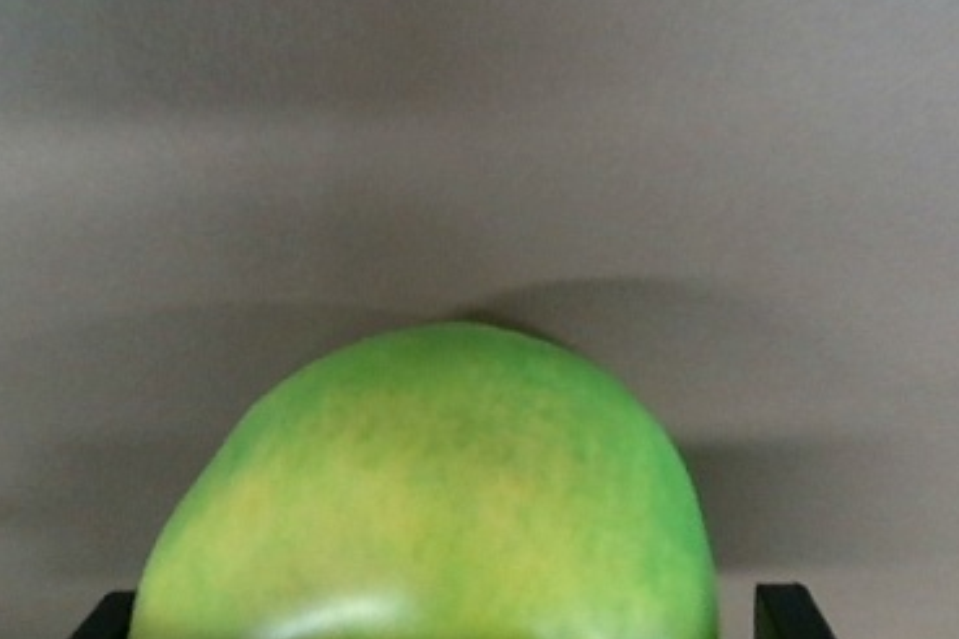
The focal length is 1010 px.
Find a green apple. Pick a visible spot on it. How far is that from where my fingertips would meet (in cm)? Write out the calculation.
Where the fingertips would meet: at (459, 606), depth ≈ 16.4 cm
Green apple: at (424, 632), depth ≈ 11.6 cm
Forward = object depth - fingertip depth = 11.6 - 16.4 = -4.8 cm
Right of the fingertips ≈ -0.1 cm
Down from the fingertips ≈ -1.4 cm
Total distance = √(forward² + right² + down²) = √((-4.8)² + (-0.1)² + (-1.4)²) = 5.0 cm
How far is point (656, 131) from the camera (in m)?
0.153
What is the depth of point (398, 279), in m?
0.163
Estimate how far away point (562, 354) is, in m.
0.152
